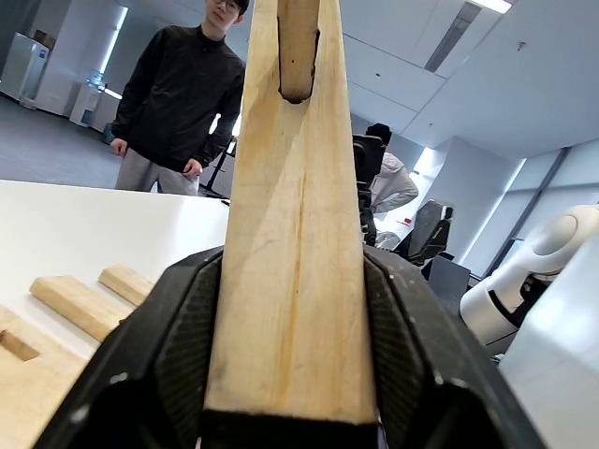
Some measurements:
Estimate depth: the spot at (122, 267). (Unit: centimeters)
roughly 38.3 cm
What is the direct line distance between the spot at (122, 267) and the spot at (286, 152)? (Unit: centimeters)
roughly 37.8 cm
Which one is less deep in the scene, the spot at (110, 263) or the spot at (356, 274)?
the spot at (356, 274)
